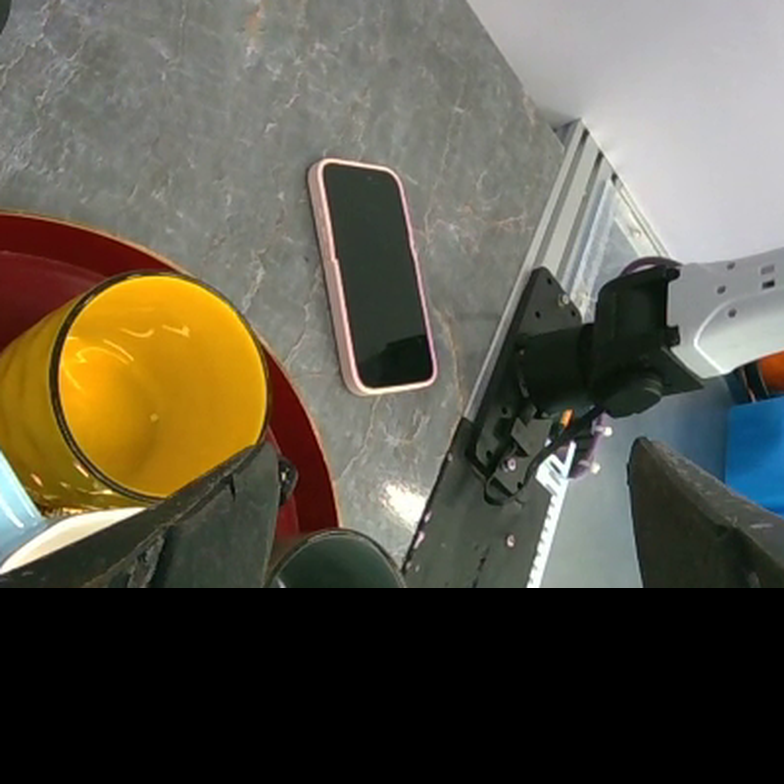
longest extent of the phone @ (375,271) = 0.15 m
